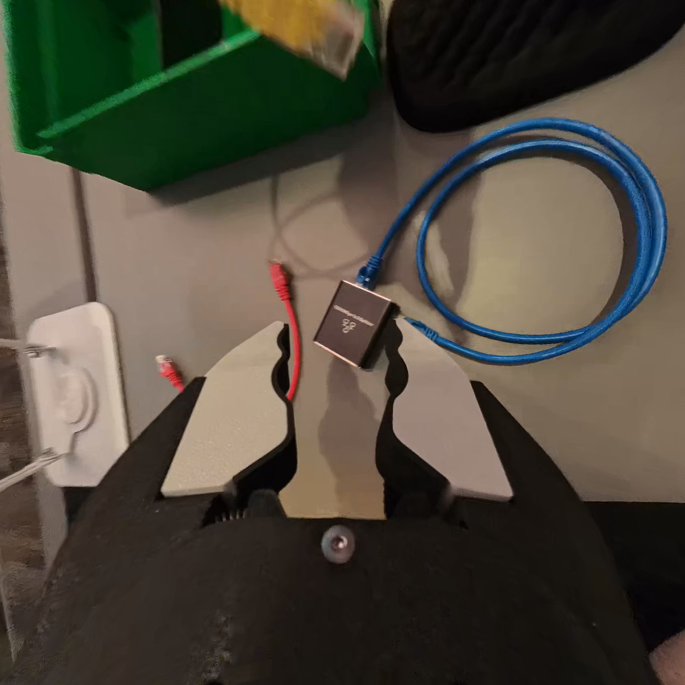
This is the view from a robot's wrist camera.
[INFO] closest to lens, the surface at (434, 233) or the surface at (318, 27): the surface at (318, 27)
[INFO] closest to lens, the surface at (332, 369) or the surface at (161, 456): the surface at (161, 456)
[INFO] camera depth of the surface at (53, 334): 38.1 centimeters
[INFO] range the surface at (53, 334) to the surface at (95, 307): 9.1 centimeters
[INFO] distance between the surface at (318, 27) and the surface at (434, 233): 17.1 centimeters
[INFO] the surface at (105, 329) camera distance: 34.8 centimeters
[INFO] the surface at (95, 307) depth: 35.3 centimeters
